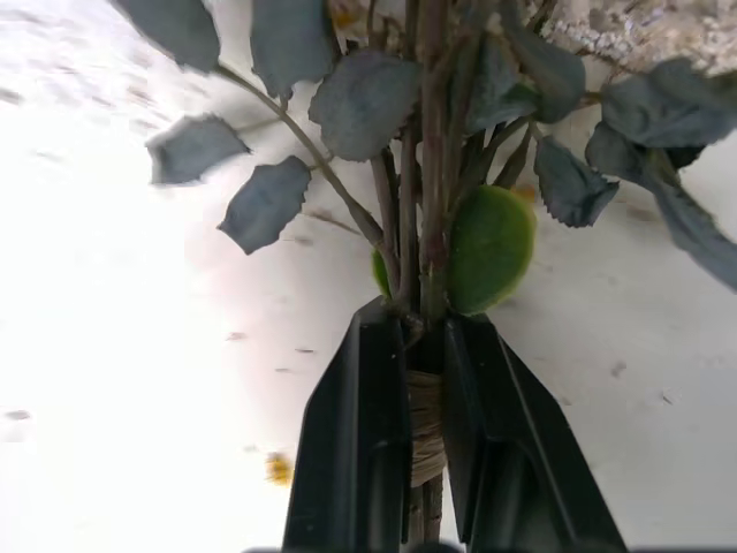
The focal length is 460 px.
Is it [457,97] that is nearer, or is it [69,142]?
[457,97]

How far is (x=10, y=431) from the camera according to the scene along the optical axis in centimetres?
16.1

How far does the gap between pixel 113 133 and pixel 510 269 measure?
0.14 meters

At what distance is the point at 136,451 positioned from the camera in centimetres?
14.7

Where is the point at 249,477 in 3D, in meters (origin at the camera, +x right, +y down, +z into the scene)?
(-0.036, 0.060, 0.136)

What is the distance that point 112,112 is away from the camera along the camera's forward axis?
14.9 centimetres

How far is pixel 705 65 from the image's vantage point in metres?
0.11

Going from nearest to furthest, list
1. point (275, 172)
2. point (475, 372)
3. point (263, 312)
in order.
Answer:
point (475, 372) → point (275, 172) → point (263, 312)

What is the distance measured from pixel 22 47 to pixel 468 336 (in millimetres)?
188

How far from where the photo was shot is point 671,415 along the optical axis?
0.11 meters

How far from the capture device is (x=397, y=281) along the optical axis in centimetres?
9.3

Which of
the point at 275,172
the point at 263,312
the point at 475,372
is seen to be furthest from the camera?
the point at 263,312

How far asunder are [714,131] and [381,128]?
64 millimetres

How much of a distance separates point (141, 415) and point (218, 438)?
2.9 centimetres

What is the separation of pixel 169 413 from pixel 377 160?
0.352ft

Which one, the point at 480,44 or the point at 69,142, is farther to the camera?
the point at 69,142

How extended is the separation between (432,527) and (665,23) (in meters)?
0.13

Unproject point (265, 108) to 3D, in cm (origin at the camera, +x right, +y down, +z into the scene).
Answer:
(-3.0, -4.9, 12.9)

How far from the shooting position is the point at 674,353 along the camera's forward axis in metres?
0.11

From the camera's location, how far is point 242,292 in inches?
5.33

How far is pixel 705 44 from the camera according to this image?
106 mm

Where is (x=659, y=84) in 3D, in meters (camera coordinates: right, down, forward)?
(0.058, -0.039, 0.089)
